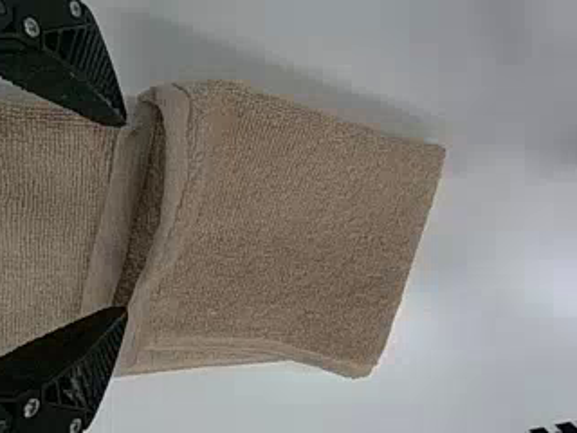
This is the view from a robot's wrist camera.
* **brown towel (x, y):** [296, 217]
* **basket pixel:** basket not found
